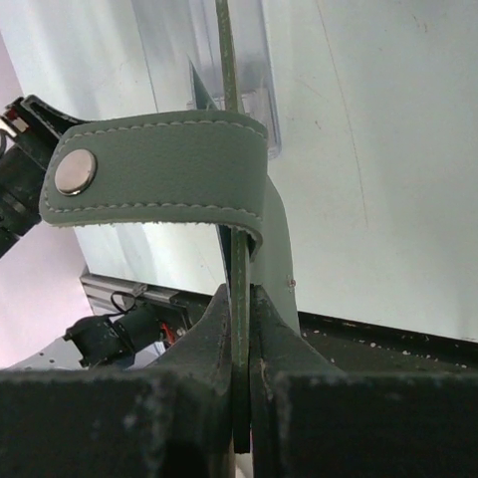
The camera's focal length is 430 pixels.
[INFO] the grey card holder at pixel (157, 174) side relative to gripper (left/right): left
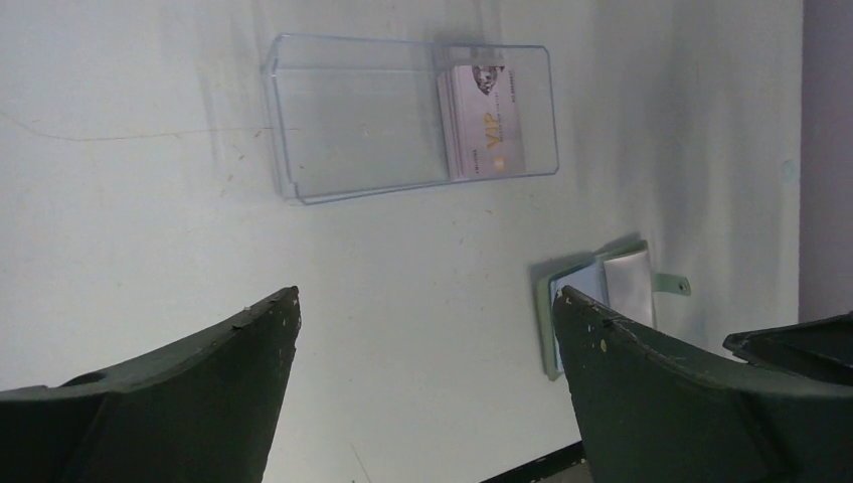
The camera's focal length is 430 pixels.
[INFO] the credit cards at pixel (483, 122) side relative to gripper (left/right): right
